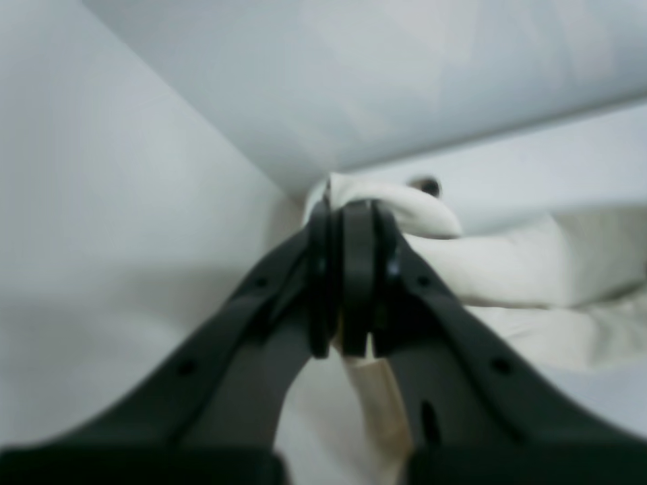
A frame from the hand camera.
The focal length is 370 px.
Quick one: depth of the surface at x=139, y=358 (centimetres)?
From the viewpoint of this photo, the surface at x=139, y=358 is 55.0 centimetres away.
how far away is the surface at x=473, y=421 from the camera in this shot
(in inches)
From the lens, the surface at x=473, y=421 is about 2.3 inches away.
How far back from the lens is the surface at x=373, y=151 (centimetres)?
The surface at x=373, y=151 has a depth from the camera of 68.5 centimetres.
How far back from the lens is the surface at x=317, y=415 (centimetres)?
The z-distance from the camera to the surface at x=317, y=415 is 51.4 centimetres.
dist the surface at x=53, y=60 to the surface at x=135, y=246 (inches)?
A string stretched from the surface at x=53, y=60 to the surface at x=135, y=246 would measure 10.2 inches.
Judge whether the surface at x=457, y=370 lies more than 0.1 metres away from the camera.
no
